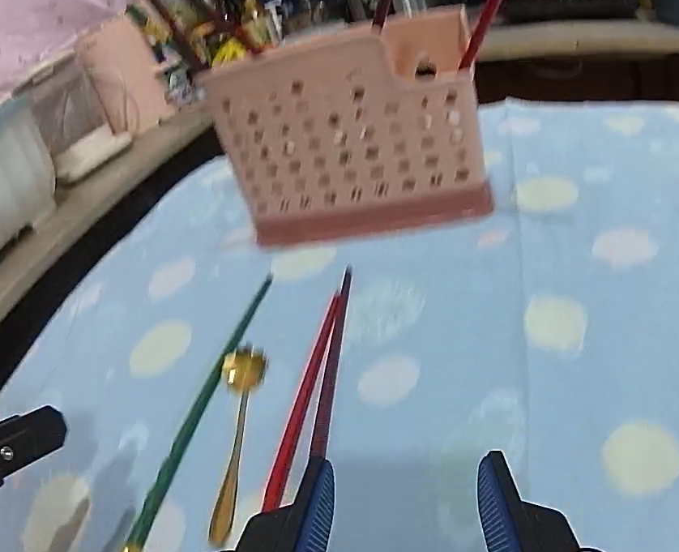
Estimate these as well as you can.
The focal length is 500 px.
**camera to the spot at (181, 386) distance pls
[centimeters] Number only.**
29.4

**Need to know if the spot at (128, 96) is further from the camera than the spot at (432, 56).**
yes

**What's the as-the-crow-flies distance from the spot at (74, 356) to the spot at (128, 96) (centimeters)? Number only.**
65.5

